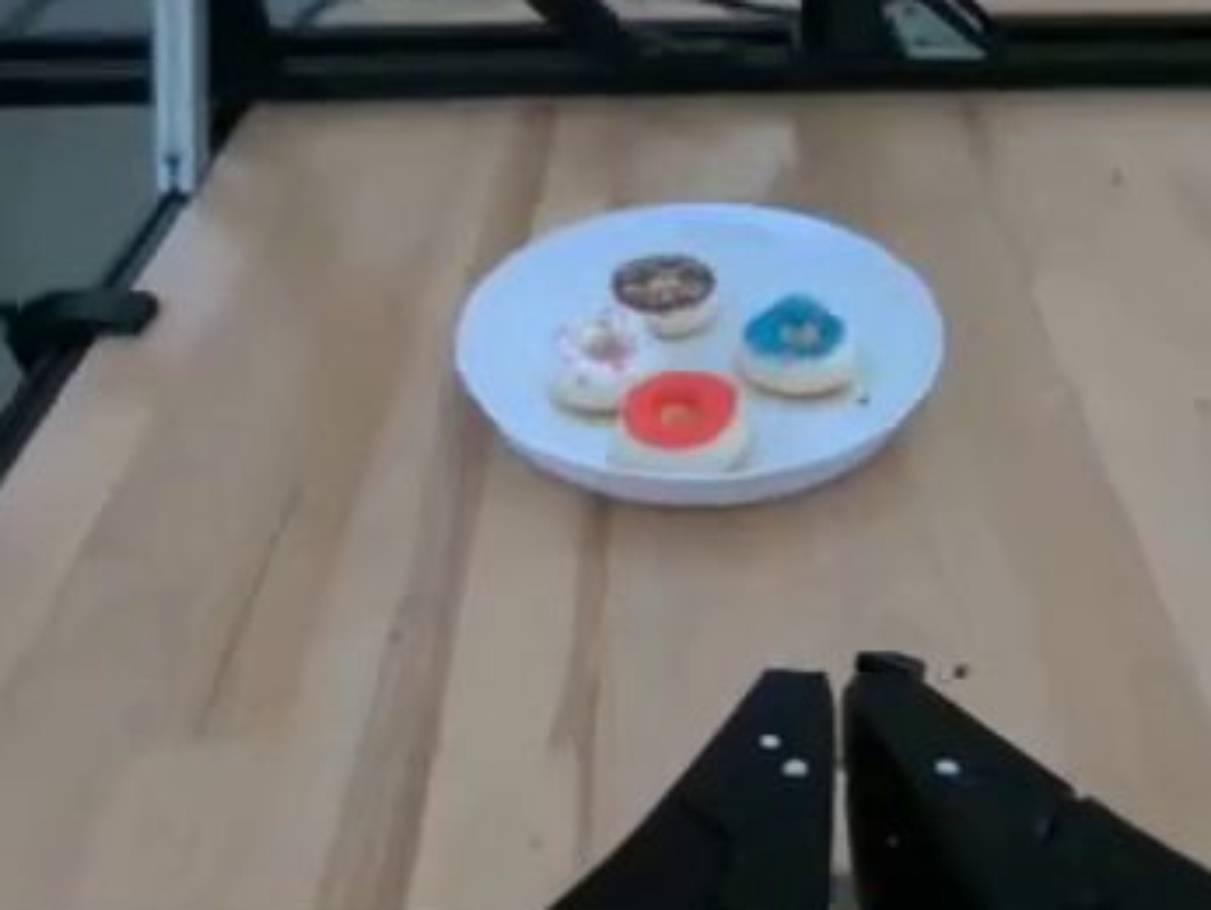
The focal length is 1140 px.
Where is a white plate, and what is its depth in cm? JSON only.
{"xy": [775, 253], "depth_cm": 51.5}
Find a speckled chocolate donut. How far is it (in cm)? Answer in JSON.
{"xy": [666, 285], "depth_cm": 48.7}
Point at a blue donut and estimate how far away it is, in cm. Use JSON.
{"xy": [799, 334], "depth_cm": 45.0}
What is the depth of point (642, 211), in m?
0.53
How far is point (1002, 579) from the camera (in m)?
0.38
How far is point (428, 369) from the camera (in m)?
0.48
